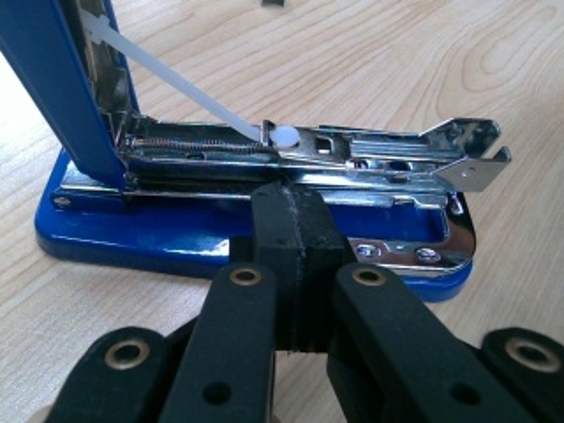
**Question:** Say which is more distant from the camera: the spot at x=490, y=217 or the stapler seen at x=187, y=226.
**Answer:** The spot at x=490, y=217.

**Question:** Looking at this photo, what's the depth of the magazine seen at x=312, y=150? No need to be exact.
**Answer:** 107 millimeters.

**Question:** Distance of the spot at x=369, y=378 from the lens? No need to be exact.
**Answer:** 62 millimeters.

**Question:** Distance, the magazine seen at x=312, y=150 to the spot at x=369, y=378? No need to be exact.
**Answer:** 63 millimeters.

